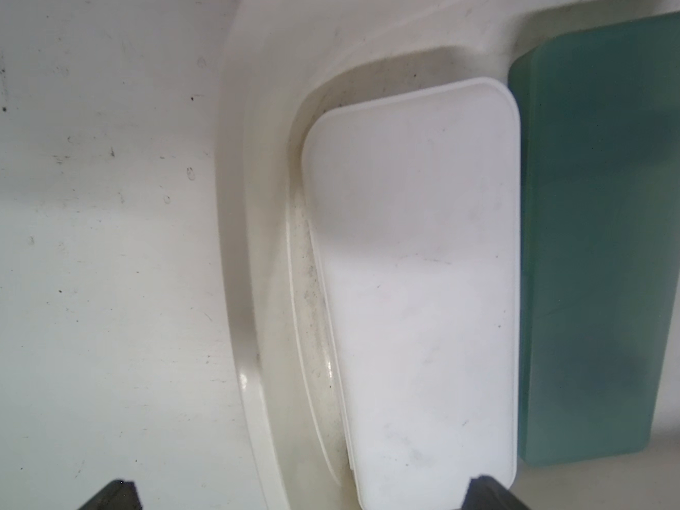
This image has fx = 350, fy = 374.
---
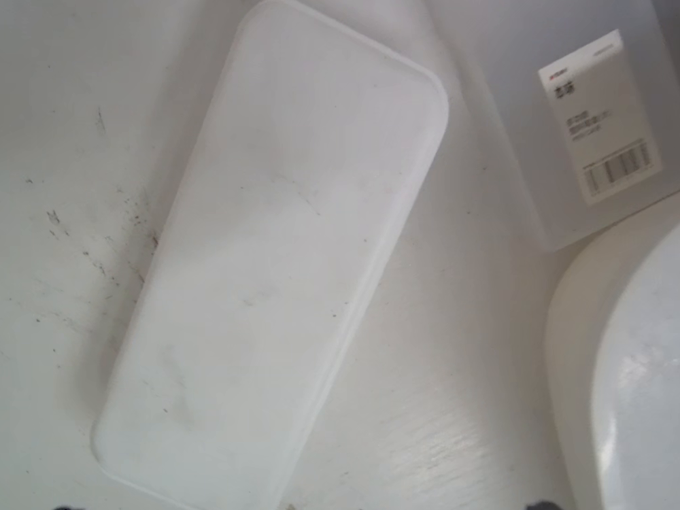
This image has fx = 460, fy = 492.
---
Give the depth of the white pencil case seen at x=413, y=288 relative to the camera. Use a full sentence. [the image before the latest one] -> From the lens, the white pencil case seen at x=413, y=288 is about 0.157 m away.
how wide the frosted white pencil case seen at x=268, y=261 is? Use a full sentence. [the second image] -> The width across the frosted white pencil case seen at x=268, y=261 works out to 0.089 m.
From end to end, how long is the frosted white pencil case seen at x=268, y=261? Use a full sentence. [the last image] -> The object referred to as the frosted white pencil case seen at x=268, y=261 is roughly 0.201 m long.
